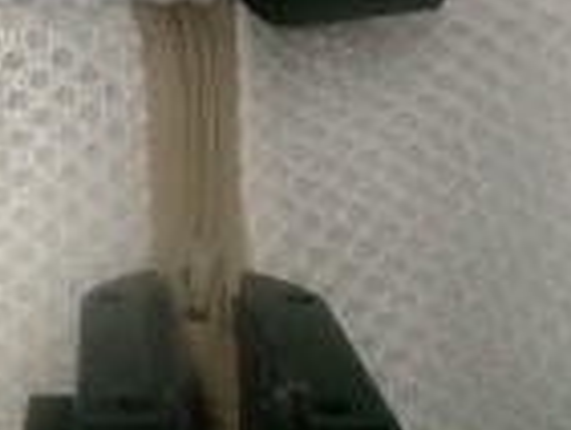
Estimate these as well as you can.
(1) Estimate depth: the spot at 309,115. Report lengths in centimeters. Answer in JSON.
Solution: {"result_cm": 13.1}
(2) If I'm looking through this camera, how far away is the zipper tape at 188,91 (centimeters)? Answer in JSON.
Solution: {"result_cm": 11.6}
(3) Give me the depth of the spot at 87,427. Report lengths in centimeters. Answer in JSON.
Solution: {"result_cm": 7.1}
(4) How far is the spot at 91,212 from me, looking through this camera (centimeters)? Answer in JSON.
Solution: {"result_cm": 10.5}
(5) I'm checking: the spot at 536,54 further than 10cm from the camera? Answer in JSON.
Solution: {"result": true}
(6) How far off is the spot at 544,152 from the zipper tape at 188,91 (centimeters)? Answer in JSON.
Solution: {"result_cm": 5.5}
